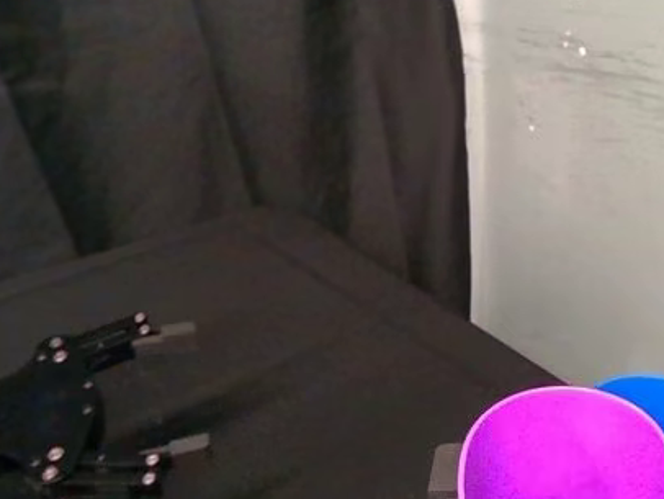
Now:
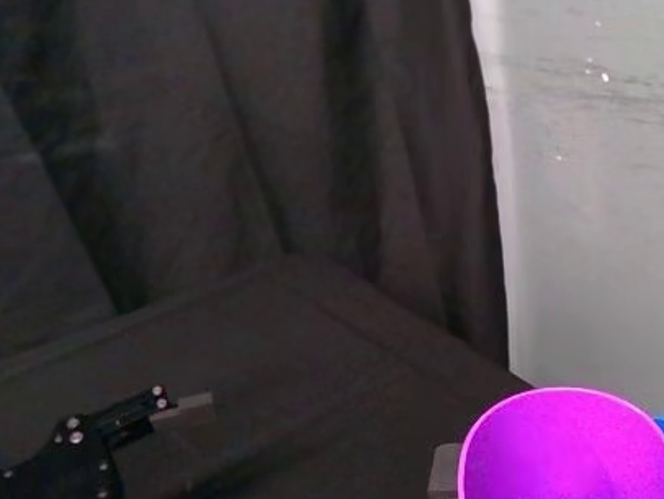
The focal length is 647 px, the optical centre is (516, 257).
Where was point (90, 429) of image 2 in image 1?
[73, 349]
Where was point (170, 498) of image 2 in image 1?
[140, 431]
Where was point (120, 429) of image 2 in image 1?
[102, 352]
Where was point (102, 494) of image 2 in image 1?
[86, 410]
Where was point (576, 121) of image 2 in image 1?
[551, 93]
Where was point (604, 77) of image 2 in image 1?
[581, 51]
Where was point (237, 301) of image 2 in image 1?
[205, 250]
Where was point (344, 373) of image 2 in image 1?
[314, 322]
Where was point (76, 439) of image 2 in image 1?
[59, 358]
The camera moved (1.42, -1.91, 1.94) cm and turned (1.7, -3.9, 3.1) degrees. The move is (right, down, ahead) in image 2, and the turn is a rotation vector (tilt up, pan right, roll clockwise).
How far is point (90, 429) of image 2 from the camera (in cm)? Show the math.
Same point in image 1: (73, 349)
Lens distortion: small
Without the rotation = (73, 349) rotated by (-1.7, 3.9, -3.1) degrees = (139, 386)
Disparity in x = 139 - 90 = 49 px
Pixels from centre = 139 - 516 = -377 px
Depth = (focal length * move right - pixels from centre * move ahead) / disparity = (647 * 1.42 - (-377) * 1.94) / 49 = (918.74 - (-731.38)) / 49 = 1650.12 / 49 = 33.7 cm
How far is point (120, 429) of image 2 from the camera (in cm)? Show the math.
Same point in image 1: (102, 352)
Lens distortion: small
Without the rotation = (102, 352) rotated by (-1.7, 3.9, -3.1) degrees = (166, 388)
Disparity in x = 166 - 120 = 46 px
Pixels from centre = 166 - 516 = -350 px
Depth = (focal length * move right - pixels from centre * move ahead) / disparity = (647 * 1.42 - (-350) * 1.94) / 46 = (918.74 - (-679)) / 46 = 1597.74 / 46 = 34.7 cm
